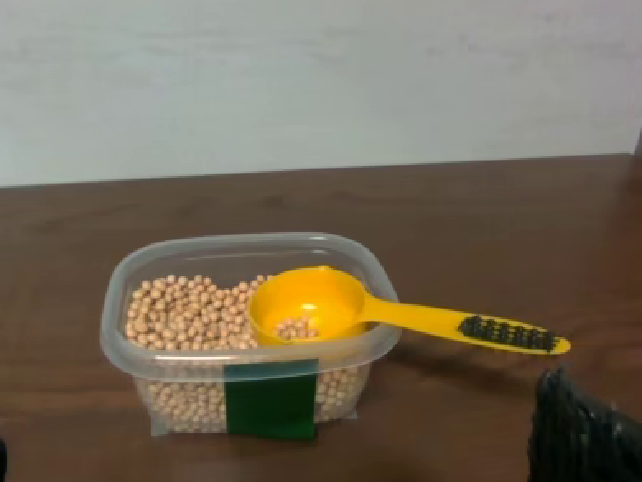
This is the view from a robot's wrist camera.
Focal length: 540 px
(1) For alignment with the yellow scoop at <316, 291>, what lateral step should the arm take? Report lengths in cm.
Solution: 3.6 centimeters right.
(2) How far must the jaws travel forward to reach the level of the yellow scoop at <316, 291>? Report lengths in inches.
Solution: 7.9 inches.
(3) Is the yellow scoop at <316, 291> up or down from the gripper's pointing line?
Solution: Down.
